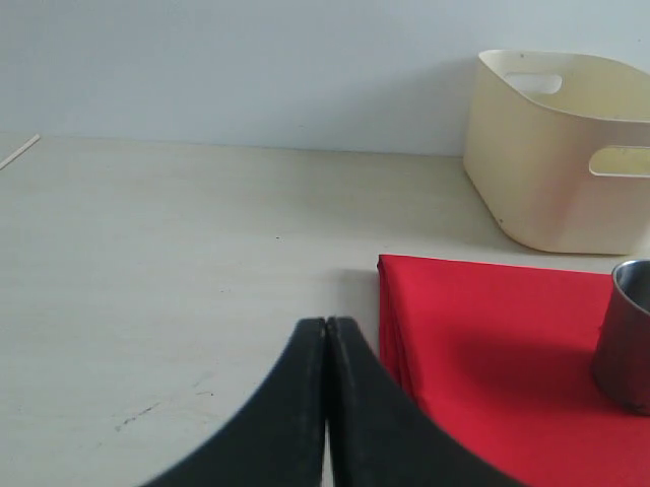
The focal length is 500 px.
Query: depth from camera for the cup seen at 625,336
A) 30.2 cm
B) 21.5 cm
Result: A
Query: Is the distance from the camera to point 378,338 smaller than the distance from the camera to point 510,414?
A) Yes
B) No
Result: B
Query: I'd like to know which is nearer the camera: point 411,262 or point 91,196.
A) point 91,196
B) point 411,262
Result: B
